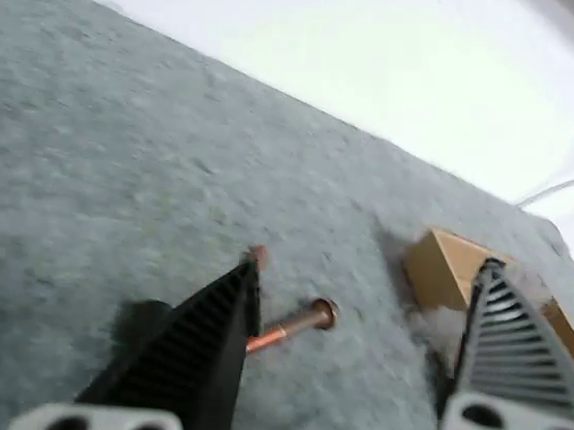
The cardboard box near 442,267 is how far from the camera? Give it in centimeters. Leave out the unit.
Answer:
36.2
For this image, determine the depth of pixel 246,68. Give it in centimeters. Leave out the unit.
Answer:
47.7
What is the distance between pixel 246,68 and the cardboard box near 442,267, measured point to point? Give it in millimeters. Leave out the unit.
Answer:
275
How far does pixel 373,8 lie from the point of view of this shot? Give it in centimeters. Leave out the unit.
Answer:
45.9
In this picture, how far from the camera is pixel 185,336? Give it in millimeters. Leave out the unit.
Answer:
100
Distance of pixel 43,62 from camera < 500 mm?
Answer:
yes
